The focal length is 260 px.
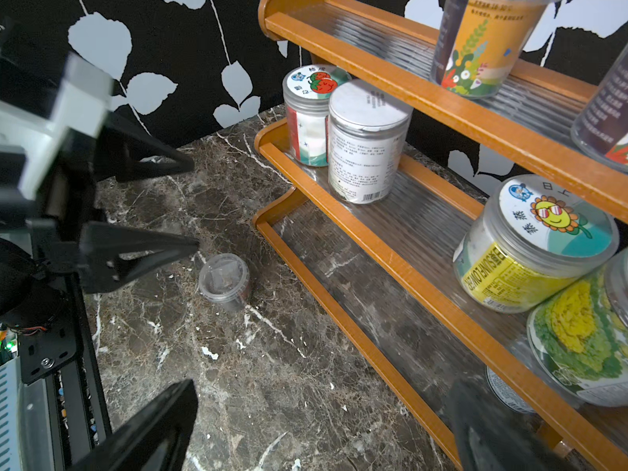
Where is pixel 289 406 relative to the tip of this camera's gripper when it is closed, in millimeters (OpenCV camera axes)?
(-34, 156, 247)

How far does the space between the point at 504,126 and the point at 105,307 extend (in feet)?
1.826

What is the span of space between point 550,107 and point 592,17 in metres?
0.294

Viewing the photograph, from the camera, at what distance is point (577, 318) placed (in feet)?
0.590

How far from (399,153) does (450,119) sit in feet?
0.333

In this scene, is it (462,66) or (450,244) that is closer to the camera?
(462,66)

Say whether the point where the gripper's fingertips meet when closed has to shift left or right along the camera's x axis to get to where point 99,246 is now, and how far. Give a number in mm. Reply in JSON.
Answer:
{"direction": "left", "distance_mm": 151}

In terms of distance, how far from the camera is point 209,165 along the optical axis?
2.018 ft

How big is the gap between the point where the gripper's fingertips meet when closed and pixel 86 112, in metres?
0.192

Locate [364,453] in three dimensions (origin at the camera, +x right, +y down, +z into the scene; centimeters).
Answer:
(6.1, 24.5, 31.1)

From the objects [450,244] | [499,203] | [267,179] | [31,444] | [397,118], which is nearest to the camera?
[499,203]

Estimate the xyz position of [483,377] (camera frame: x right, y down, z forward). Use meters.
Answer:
(0.230, 0.180, 0.348)

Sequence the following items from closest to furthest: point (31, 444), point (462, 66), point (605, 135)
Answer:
point (605, 135) < point (462, 66) < point (31, 444)

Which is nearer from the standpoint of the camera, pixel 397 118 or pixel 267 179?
pixel 397 118

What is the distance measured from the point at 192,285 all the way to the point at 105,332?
13.6cm

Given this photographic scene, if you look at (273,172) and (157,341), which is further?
(273,172)

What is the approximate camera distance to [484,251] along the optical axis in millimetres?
219

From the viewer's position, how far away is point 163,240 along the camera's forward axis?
8.50 inches

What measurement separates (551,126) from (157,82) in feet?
2.309

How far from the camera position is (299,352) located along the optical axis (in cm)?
37.8

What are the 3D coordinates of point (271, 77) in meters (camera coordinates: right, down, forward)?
(-0.116, -0.404, 0.738)

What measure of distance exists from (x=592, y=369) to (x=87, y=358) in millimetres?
572

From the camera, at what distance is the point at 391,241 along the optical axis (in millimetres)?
293

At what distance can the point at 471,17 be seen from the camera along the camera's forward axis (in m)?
0.162

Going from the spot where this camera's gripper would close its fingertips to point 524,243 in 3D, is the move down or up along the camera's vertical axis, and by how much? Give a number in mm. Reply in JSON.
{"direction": "up", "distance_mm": 47}

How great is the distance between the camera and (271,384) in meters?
0.357

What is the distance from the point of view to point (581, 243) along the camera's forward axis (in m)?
0.181
